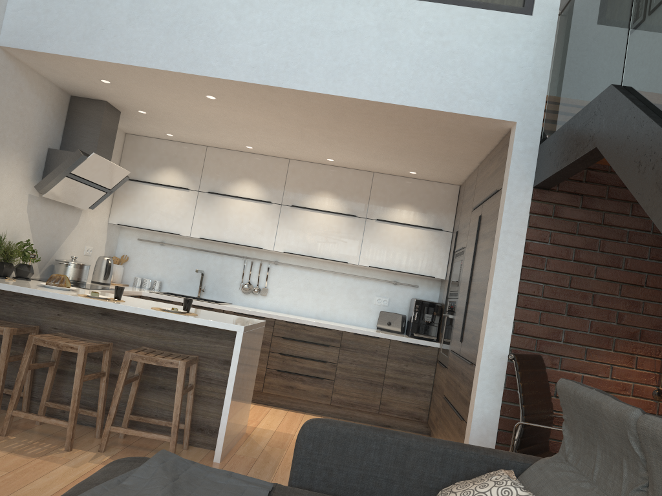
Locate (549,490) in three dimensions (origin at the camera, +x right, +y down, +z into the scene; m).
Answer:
(0.73, 0.81, 1.91)

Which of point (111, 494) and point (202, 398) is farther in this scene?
point (202, 398)

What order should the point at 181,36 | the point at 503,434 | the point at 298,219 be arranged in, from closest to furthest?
the point at 503,434 → the point at 181,36 → the point at 298,219

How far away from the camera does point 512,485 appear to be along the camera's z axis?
6.19 feet

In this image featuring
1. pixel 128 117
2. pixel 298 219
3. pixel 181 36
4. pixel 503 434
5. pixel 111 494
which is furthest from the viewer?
pixel 298 219

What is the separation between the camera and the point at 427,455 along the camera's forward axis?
86.6 inches

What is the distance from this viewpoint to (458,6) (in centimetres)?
368

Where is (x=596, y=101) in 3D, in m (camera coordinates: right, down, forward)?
(1.25, -0.69, 2.69)

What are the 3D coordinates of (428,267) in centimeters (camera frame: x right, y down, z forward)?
(96, 19, 562)

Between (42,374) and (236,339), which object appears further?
(42,374)

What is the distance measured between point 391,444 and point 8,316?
2980 mm

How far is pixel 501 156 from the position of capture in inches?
154

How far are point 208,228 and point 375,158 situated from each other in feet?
6.07

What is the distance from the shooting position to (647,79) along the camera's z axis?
7.49ft

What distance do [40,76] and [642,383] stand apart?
4672mm

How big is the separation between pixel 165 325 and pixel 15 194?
5.27ft

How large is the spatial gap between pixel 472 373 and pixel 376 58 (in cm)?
212

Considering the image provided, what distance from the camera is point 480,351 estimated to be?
11.7ft

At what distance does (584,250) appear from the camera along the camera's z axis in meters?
3.51

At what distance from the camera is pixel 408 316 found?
5.80 meters

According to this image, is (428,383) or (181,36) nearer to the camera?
(181,36)

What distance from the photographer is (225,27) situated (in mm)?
3758

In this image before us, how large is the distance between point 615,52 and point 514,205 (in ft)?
3.63
